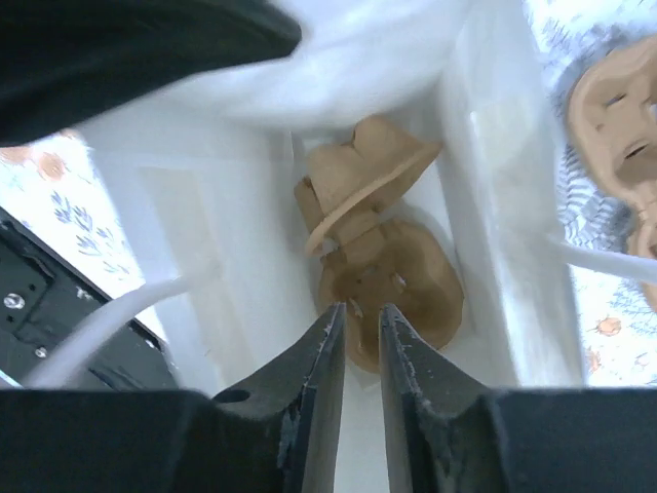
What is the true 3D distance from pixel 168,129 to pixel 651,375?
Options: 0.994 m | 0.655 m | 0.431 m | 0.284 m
0.431 m
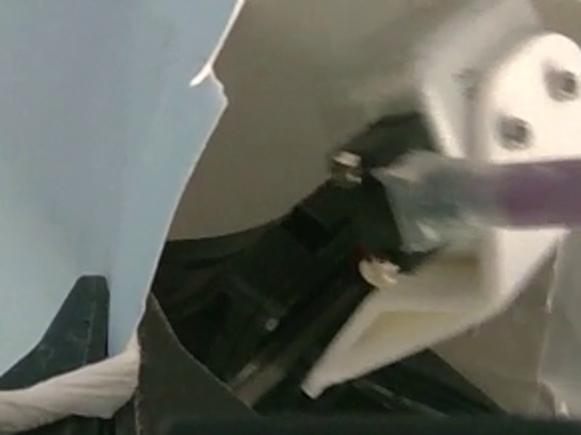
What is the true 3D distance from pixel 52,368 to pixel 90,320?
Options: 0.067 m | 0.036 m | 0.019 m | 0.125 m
0.019 m
